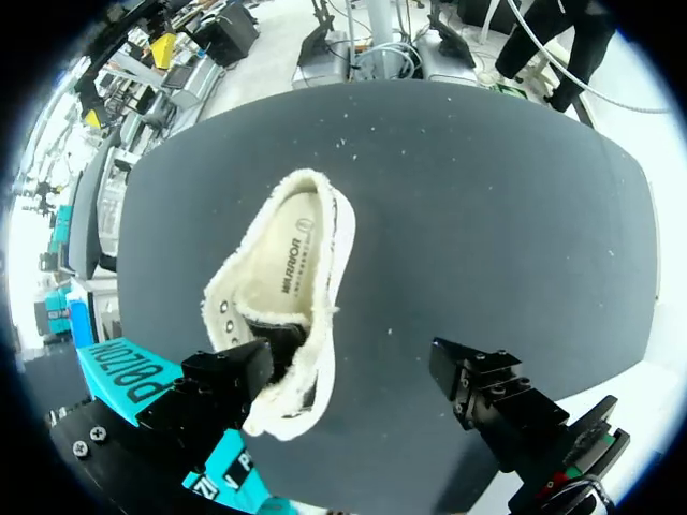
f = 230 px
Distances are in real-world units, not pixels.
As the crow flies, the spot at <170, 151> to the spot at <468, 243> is 49.7 cm.
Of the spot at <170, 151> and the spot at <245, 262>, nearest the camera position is the spot at <245, 262>.
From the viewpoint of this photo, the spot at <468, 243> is 19.4 cm away.
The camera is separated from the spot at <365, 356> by 21.3 cm.
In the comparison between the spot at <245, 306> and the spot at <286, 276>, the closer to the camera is the spot at <245, 306>.
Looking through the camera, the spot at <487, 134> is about 18.7 cm away.
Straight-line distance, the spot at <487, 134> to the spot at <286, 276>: 26.1 cm.
